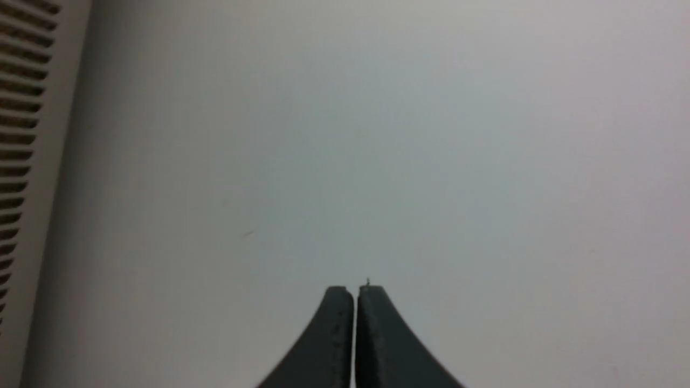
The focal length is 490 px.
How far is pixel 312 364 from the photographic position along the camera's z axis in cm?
8.0

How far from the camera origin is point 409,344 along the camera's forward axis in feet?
0.289

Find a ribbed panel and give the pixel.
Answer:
(21,107)
